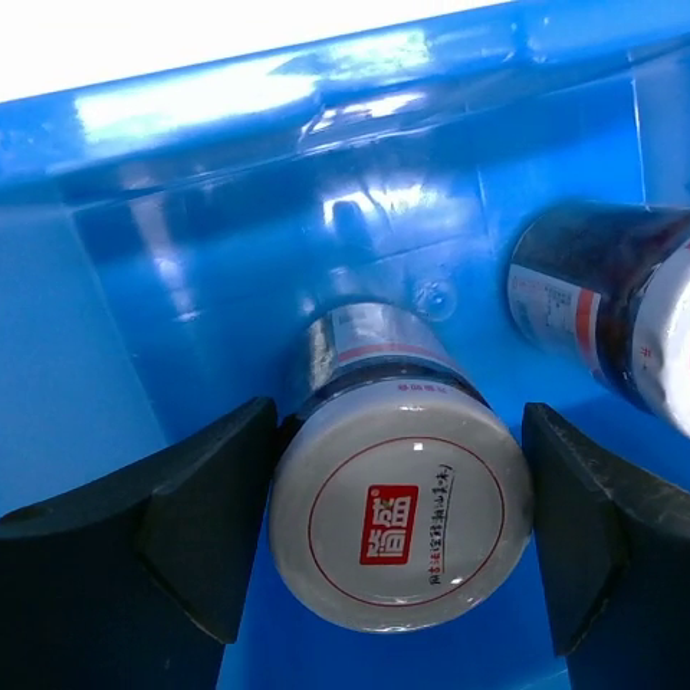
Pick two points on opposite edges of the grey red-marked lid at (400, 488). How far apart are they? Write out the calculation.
Real span ≈ 5.7 cm
Endpoints: (400, 381), (400, 630)
Span in the image = 630 − 381 = 249 px
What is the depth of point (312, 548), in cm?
11.6
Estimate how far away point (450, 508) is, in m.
0.120
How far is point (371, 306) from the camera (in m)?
0.198
